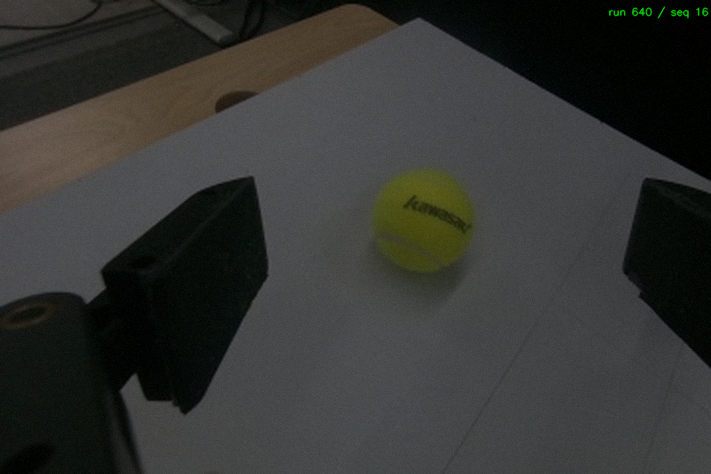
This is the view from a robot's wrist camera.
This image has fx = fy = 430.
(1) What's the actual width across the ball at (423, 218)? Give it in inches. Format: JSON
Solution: {"result_in": 2.5}
